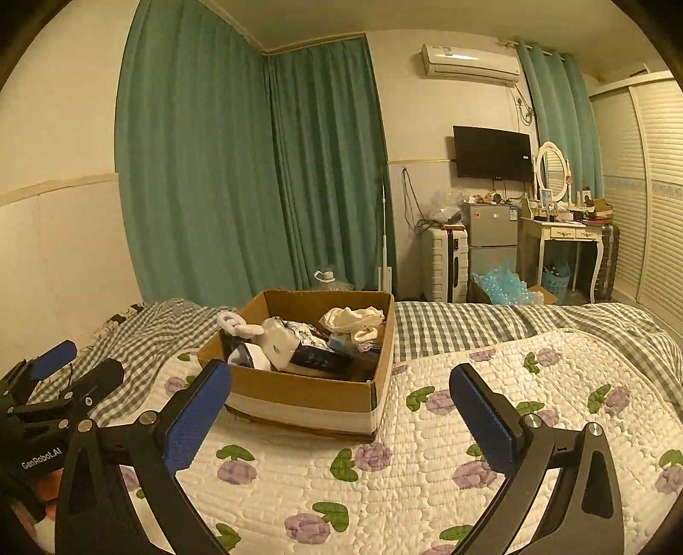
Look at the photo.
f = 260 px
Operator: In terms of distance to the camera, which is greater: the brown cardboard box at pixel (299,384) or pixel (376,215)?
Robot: Pixel (376,215).
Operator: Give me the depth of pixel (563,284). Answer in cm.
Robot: 153.3 centimeters.
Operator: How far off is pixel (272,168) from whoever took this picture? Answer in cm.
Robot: 194.0 centimeters.
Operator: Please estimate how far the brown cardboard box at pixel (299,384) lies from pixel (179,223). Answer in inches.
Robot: 42.6 inches.
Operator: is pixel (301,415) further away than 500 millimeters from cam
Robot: No.
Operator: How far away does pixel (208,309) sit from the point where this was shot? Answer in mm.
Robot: 669 millimeters.
